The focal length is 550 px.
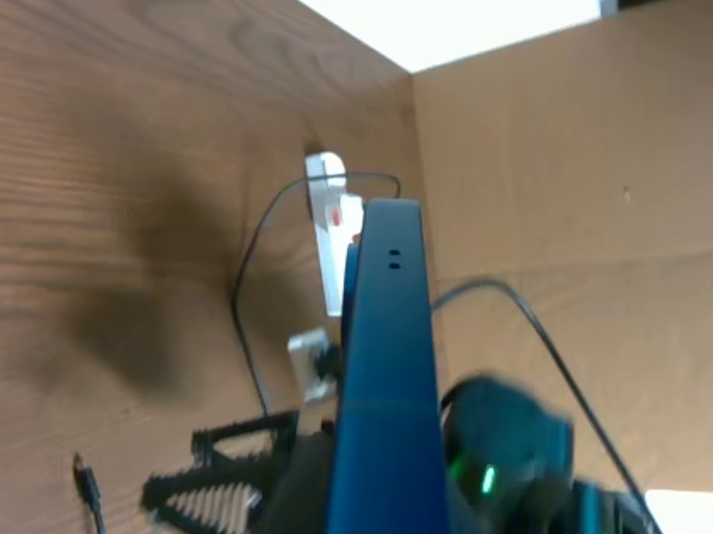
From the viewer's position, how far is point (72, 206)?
1.326ft

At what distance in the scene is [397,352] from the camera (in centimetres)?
9.3

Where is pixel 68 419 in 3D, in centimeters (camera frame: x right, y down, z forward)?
(-19.7, 10.5, 38.4)

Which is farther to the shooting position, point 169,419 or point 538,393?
point 538,393

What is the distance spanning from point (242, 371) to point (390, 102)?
610mm

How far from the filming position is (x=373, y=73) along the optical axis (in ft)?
3.06

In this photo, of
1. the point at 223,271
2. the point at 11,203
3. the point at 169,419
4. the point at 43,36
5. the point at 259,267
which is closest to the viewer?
the point at 11,203

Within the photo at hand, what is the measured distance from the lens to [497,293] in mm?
1041

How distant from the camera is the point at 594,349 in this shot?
96.0 cm

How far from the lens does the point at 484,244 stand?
1044mm

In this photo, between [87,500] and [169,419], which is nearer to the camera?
[87,500]

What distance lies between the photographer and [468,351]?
3.539ft

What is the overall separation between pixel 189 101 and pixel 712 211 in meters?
0.79

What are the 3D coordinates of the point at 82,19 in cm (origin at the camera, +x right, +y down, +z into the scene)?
(-21.0, -19.0, 42.9)

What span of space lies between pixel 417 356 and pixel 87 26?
45.0 cm

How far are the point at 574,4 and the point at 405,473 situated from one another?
0.95 metres

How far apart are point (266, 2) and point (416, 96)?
0.48 metres

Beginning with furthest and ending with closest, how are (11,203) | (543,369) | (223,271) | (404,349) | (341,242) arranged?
(543,369), (341,242), (223,271), (11,203), (404,349)

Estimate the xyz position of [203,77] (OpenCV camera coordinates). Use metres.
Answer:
(-0.150, -0.186, 0.547)

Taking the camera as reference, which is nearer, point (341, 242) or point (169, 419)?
point (169, 419)

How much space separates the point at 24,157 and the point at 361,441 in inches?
15.17

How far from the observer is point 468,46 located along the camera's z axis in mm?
983

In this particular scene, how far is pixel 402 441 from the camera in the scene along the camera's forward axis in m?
0.08
